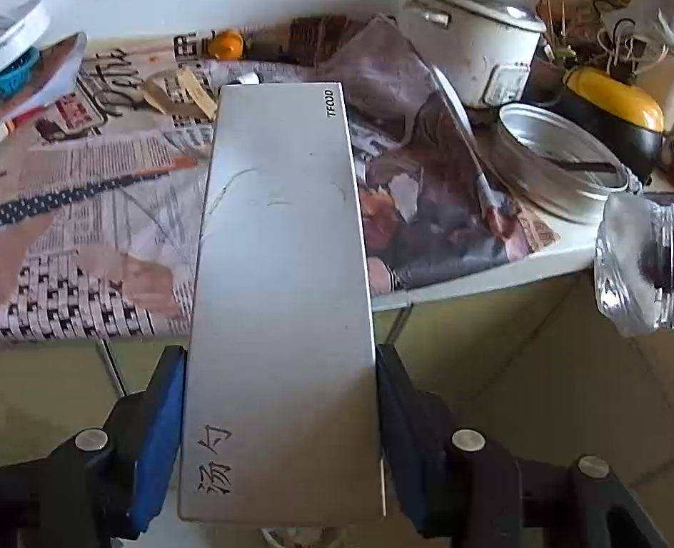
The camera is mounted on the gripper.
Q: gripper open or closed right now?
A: Partly open, jaws either side of the box
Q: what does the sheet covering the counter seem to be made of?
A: It looks like printed newspaper.
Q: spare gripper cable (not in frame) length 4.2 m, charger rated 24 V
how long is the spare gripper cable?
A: 4.2 m
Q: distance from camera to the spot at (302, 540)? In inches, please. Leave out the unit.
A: 30.1
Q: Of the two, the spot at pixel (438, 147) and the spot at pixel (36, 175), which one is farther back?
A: spot at pixel (438, 147)
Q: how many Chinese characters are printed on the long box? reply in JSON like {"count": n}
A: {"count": 2}
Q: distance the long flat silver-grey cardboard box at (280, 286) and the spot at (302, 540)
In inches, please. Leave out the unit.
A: 33.1
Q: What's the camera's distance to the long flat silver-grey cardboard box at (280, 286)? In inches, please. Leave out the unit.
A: 4.6
